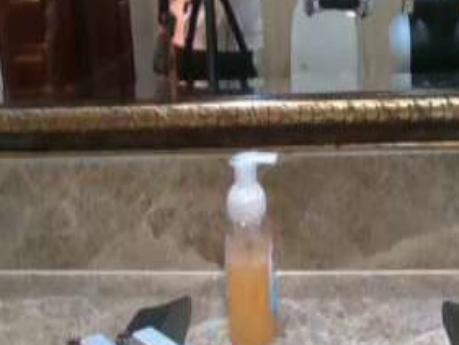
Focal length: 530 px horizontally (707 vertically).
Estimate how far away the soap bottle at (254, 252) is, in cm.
54.1
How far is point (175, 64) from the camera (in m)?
1.75
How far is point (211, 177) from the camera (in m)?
0.64
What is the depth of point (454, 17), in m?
1.28
